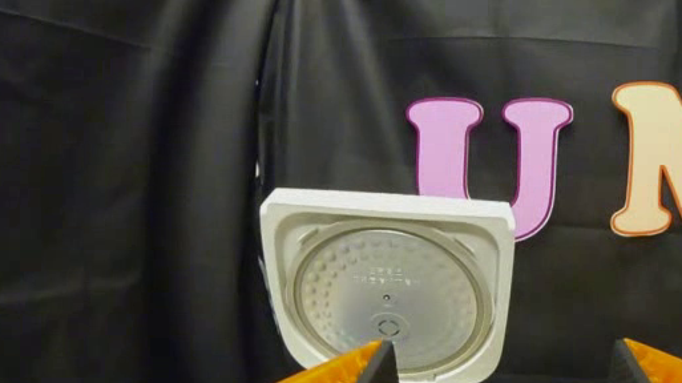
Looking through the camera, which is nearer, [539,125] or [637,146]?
[637,146]

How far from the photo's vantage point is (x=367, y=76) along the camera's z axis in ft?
2.749

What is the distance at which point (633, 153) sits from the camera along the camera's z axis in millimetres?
585

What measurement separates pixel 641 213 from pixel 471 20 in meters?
0.531

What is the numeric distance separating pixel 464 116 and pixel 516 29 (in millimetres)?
215

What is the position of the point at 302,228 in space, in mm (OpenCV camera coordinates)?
(-36, 37, 386)

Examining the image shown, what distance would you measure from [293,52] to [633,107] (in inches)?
26.21

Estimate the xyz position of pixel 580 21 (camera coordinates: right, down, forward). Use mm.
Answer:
(419, -362, 633)

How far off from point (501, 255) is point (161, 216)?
1.845 feet

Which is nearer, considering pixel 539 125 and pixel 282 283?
pixel 282 283

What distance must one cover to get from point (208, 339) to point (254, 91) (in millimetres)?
534

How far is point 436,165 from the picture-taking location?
783 mm

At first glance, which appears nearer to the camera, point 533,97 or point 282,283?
point 282,283

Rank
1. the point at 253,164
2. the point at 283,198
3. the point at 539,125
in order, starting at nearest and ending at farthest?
1. the point at 283,198
2. the point at 539,125
3. the point at 253,164

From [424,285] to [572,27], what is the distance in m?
0.623

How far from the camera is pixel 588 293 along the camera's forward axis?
25.78 inches

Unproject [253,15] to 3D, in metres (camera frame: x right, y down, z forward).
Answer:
(-0.207, -0.387, 0.794)

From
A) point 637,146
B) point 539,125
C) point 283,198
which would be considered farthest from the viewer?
point 539,125

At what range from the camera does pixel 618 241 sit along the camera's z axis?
0.624 metres

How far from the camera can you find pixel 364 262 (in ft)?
1.223

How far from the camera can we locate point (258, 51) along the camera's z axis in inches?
32.18

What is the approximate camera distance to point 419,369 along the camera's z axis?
1.233 ft

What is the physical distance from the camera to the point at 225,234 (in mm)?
762
